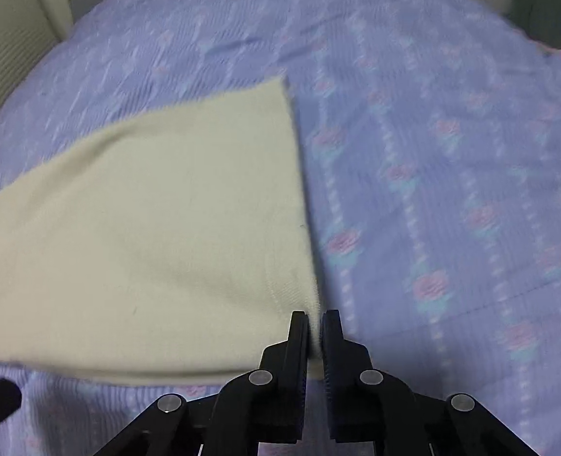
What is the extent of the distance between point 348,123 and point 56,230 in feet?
0.941

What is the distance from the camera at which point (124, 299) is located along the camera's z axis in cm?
18.8

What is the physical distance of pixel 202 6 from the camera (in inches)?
18.63

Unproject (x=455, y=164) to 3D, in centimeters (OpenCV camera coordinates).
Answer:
(12.8, -4.9, 19.2)

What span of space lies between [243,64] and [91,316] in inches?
11.36

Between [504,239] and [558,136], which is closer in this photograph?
[504,239]

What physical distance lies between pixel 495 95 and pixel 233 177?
0.859ft

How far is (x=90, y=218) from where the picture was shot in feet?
0.749

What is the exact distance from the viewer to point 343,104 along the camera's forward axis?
24.0cm

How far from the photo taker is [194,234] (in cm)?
19.9

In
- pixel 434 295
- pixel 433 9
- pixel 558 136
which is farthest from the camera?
pixel 433 9

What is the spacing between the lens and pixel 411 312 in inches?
6.00

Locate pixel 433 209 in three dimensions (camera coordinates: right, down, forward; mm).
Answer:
(99, -13, 179)

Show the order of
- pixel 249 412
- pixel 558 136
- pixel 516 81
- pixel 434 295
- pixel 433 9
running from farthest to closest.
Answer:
1. pixel 433 9
2. pixel 516 81
3. pixel 558 136
4. pixel 434 295
5. pixel 249 412

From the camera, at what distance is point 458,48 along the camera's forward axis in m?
0.268

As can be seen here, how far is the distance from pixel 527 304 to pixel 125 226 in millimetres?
290

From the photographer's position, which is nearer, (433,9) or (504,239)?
(504,239)

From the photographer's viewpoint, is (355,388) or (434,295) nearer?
(355,388)

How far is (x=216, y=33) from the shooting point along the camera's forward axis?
36.9cm

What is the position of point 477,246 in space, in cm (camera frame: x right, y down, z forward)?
(12.4, 1.1, 16.1)

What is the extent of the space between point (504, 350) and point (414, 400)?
117 mm

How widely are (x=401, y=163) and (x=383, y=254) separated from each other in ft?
0.241

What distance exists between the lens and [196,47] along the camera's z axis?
35.4cm
